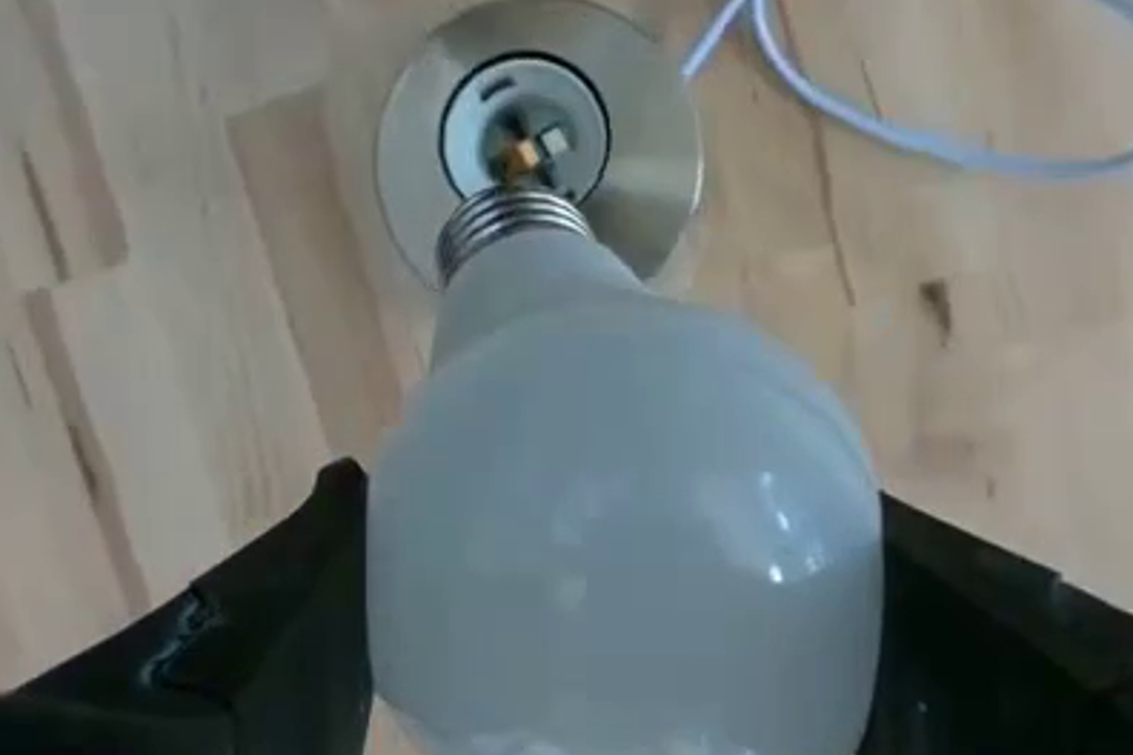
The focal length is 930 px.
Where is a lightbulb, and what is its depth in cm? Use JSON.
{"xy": [625, 550], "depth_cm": 8.3}
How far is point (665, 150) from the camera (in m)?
0.29
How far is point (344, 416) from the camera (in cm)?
30.8
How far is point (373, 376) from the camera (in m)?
0.31
